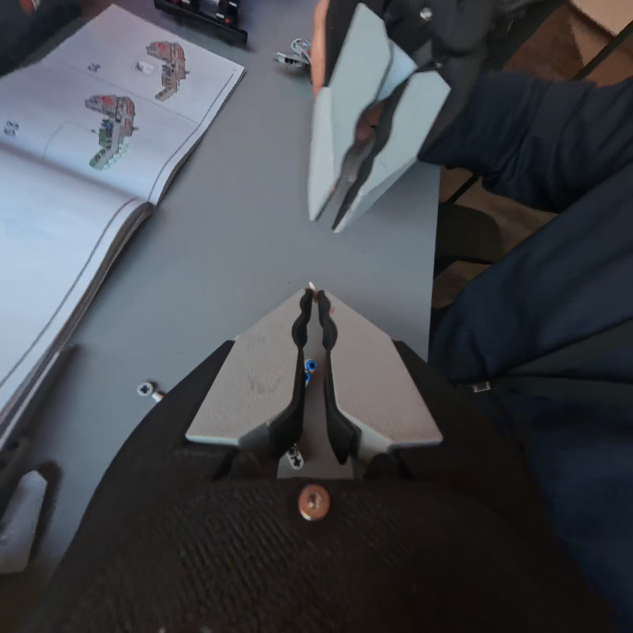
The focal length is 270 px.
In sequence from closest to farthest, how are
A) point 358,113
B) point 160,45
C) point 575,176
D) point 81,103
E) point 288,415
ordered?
point 288,415
point 358,113
point 81,103
point 160,45
point 575,176

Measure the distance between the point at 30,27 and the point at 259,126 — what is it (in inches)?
6.85

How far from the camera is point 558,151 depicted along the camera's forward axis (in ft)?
0.971

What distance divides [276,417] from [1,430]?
158mm

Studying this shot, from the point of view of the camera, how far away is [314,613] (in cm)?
3.8

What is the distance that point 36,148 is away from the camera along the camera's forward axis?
0.180 m

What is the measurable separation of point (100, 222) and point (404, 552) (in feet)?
0.697

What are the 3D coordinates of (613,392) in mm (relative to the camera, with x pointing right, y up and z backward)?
(211, -54, -189)

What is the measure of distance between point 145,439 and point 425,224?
292mm

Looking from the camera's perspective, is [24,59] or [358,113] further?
[24,59]

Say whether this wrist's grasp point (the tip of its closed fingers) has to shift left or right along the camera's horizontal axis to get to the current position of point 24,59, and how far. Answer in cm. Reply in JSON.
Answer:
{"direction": "left", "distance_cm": 22.4}

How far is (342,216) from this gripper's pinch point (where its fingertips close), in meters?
0.048

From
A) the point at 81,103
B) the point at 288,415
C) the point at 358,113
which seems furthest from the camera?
the point at 81,103

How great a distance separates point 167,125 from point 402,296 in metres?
0.245

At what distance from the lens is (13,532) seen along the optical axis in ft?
0.388

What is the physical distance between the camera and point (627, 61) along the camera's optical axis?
298.0 centimetres

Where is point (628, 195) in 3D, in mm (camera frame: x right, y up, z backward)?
(263, 102, -224)

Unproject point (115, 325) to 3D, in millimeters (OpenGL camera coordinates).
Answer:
(-123, -5, -163)

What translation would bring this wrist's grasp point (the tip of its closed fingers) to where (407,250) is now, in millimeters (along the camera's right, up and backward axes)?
(88, 49, -105)

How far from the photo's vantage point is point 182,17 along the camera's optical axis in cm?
26.4

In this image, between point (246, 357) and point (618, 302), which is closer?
point (246, 357)

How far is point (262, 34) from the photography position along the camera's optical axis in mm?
303

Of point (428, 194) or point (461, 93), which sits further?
point (428, 194)

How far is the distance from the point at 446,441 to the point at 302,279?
165 mm

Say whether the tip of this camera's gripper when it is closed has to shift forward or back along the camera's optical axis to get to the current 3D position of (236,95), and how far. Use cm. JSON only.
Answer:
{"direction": "forward", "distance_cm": 10.7}

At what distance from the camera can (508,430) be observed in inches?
9.36

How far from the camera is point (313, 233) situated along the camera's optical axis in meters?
0.231
